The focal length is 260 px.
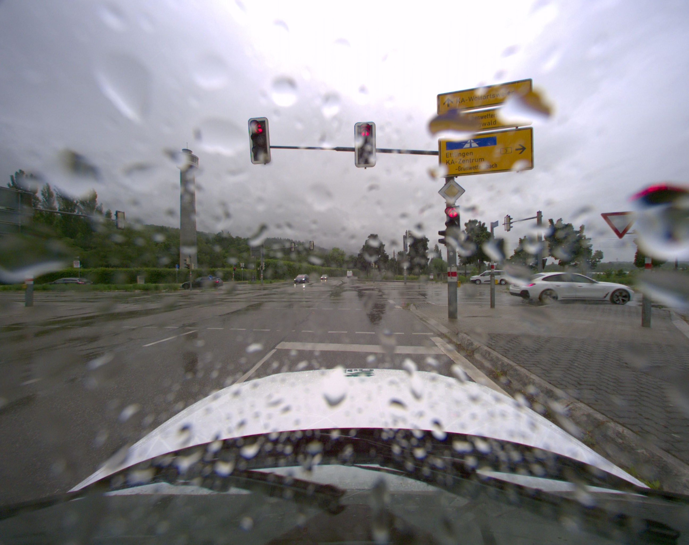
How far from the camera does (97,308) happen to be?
12511 mm

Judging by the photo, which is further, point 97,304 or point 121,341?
point 97,304

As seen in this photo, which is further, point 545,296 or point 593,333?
point 545,296

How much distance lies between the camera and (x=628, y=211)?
708 cm

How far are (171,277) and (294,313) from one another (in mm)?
45286

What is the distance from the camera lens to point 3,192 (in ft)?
42.8

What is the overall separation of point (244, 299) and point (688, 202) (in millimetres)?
17554

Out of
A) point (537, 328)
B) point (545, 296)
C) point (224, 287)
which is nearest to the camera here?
point (537, 328)

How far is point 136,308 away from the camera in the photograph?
1228 centimetres

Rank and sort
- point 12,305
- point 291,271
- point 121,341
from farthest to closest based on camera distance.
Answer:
point 291,271 → point 12,305 → point 121,341

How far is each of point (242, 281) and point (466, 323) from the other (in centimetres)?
4981

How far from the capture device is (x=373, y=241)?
176ft

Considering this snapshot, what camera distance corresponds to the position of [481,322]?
23.6 ft

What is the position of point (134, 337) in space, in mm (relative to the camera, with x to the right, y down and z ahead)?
(-5187, 1584, 6233)

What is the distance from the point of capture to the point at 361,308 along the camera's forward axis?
34.9 ft

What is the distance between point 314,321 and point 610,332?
24.5ft

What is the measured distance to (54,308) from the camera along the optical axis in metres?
12.4

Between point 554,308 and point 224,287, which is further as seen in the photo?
point 224,287

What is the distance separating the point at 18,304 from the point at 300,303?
54.4 ft

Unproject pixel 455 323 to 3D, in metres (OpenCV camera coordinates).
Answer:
(3.00, 1.47, 7.31)

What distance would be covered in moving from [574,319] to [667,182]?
13.2 feet

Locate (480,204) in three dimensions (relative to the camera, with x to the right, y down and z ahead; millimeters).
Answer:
(4050, -2011, 7948)

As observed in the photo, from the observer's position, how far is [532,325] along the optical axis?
270 inches
